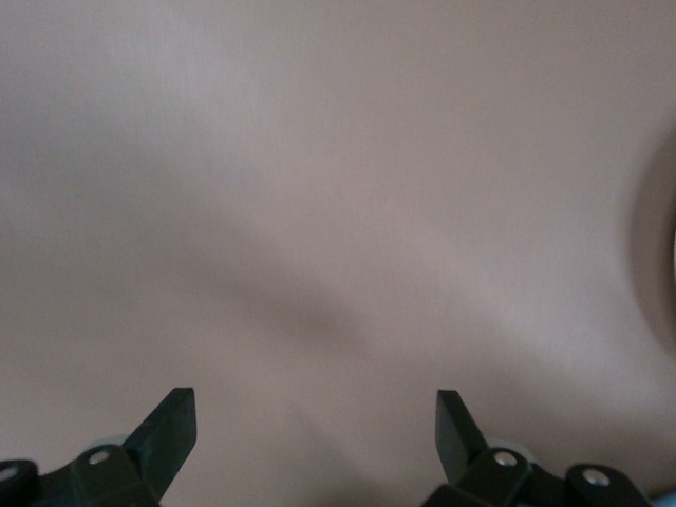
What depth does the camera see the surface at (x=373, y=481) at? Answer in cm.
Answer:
23.7 cm
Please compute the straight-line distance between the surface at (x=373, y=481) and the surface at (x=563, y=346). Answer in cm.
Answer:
13.5 cm
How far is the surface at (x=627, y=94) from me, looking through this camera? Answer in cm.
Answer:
23.2 cm
